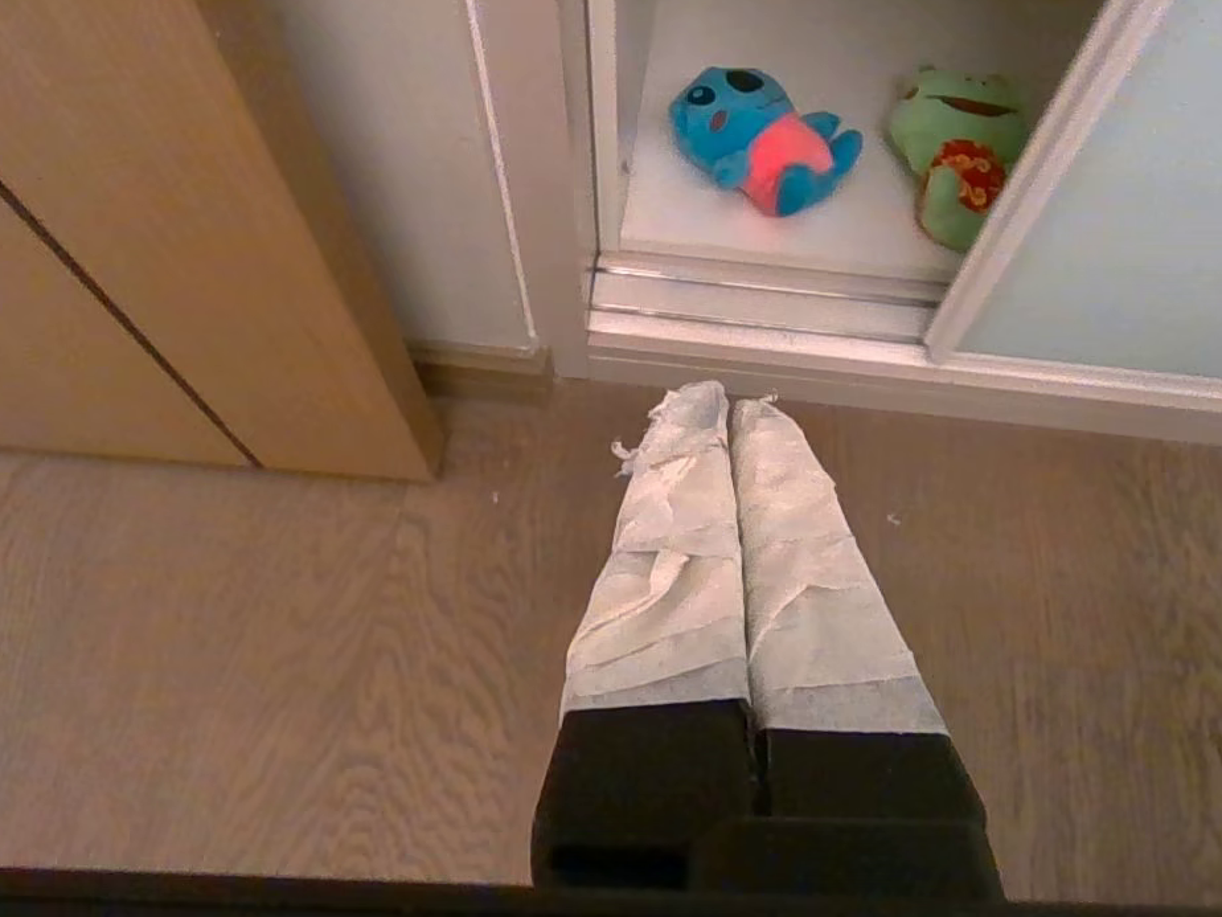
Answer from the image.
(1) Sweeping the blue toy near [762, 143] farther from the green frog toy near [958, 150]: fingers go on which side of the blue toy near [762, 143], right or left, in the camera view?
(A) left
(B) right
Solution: B
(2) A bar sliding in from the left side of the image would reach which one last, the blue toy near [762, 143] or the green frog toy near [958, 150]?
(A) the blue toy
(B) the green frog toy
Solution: B
